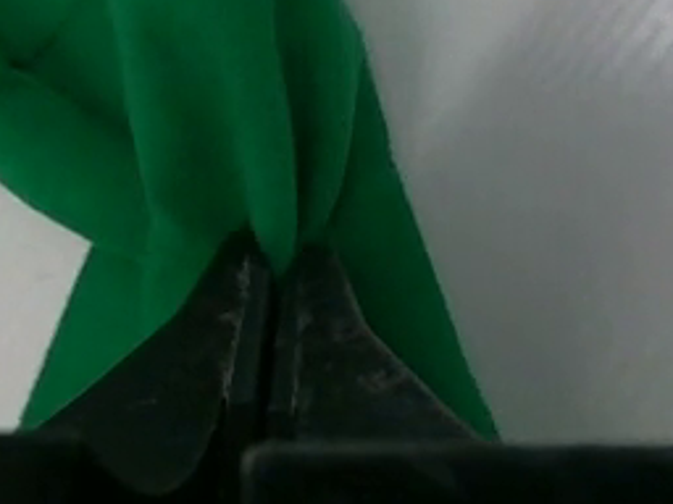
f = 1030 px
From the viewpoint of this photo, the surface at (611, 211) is 158 mm away.
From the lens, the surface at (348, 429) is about 81 mm away.
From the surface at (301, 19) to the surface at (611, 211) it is 56 mm.
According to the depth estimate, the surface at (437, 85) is 164 mm from the camera.
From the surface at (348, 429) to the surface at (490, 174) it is 89 mm.
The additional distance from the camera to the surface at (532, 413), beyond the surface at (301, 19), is 22 mm.
